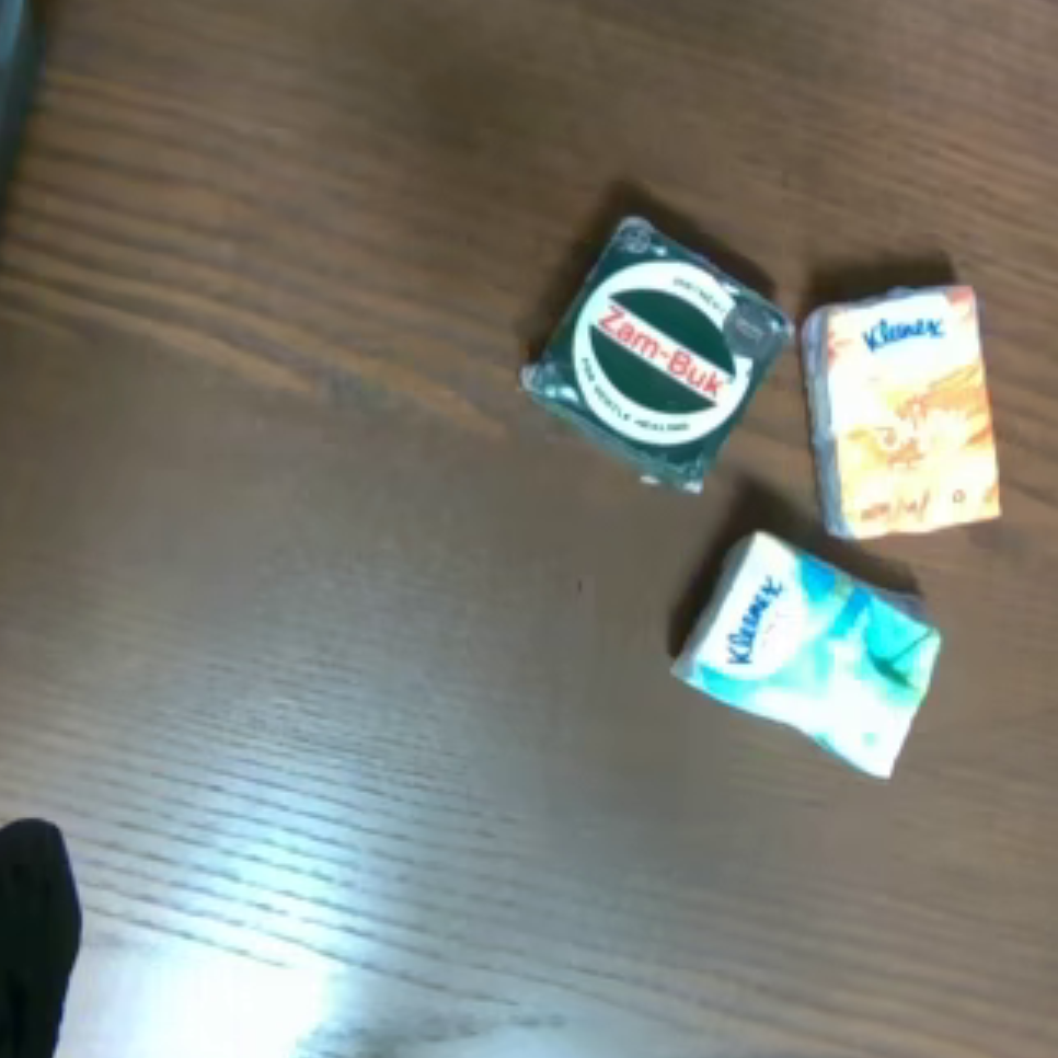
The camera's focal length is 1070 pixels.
1. Is the small teal Kleenex pack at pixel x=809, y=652 wider than a width of 4.6 inches? True or false?
false
2. Picture the camera frozen in place: which way must the small teal Kleenex pack move to reach the horizontal centre of the image?
left
